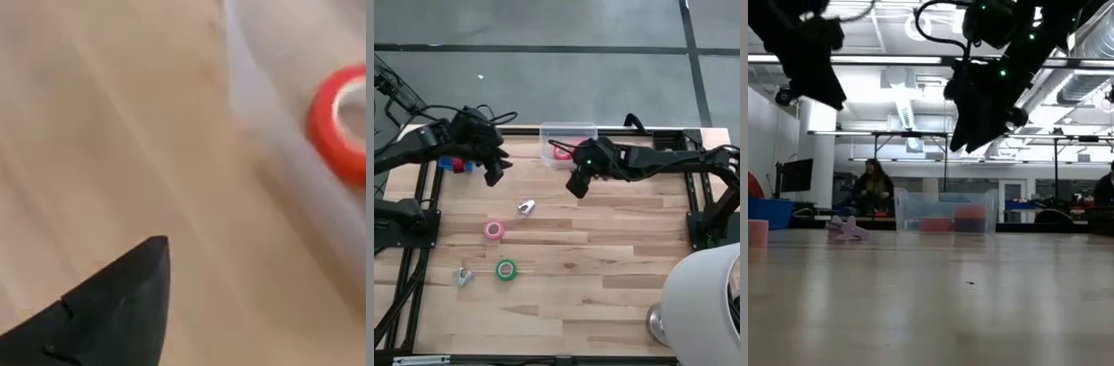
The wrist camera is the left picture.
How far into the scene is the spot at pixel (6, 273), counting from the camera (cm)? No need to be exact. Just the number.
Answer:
25
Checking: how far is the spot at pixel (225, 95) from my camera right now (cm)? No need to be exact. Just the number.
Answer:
28
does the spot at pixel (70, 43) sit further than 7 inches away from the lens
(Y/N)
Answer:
Y
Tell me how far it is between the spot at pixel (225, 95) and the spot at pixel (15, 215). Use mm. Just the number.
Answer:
130
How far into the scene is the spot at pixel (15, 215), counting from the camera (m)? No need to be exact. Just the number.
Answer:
0.26
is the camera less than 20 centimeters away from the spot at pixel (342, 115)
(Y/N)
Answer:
N
